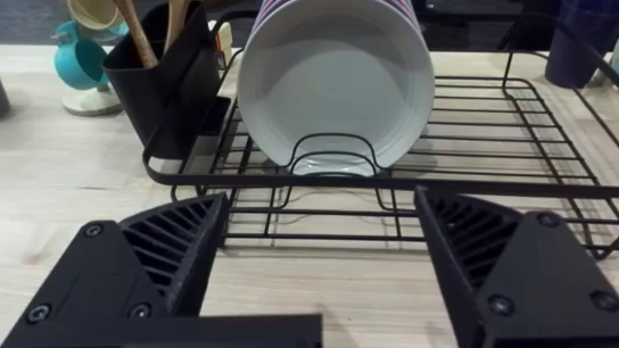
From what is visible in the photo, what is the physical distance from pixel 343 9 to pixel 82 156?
0.32 metres

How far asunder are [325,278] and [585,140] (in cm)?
33.9

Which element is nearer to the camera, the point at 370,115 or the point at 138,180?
the point at 370,115

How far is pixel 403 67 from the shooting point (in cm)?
36.7

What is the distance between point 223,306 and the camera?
0.32 metres

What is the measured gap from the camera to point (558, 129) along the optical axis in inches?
17.47

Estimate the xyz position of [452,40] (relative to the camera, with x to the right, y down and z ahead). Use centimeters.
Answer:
(73.7, -69.1, 211.2)

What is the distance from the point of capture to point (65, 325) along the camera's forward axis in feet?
0.36

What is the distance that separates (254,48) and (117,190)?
7.72 inches

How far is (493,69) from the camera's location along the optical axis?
57.2 centimetres

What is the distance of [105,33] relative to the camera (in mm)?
470

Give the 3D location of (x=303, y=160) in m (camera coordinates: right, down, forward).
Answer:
(-0.006, -0.013, 0.403)

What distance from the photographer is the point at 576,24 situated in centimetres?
48.1

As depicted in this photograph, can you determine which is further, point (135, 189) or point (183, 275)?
point (135, 189)

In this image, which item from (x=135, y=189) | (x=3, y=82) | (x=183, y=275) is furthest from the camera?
(x=3, y=82)

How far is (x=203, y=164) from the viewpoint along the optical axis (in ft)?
1.42

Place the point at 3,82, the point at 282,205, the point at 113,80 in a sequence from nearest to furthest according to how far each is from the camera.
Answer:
the point at 113,80 < the point at 282,205 < the point at 3,82

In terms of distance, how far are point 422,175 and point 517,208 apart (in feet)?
0.30

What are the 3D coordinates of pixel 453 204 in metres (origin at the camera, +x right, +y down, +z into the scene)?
(0.055, 0.012, 0.160)

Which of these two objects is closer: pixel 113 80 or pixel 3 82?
pixel 113 80

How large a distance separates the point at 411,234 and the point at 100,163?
325 millimetres

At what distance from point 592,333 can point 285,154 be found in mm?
318

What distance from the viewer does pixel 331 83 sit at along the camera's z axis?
378 millimetres
